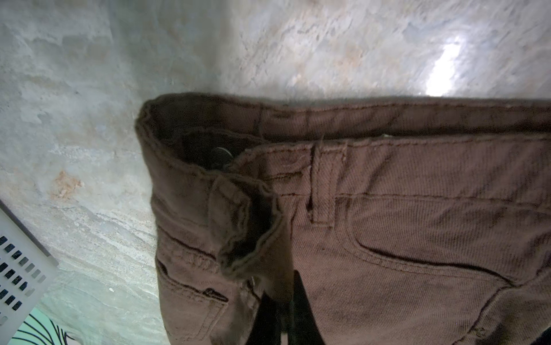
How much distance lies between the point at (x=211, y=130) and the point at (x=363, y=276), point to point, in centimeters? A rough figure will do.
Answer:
It comes to 14 cm.
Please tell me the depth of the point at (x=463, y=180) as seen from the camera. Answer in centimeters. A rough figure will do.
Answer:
The point at (x=463, y=180) sits about 10 cm away.
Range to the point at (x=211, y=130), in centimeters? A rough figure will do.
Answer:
Estimated at 11 cm.
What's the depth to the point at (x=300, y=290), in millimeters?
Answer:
The camera is 82 mm from the point at (x=300, y=290).
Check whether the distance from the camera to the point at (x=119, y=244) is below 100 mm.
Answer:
No
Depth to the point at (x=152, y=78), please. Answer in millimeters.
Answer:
The point at (x=152, y=78) sits about 110 mm away.
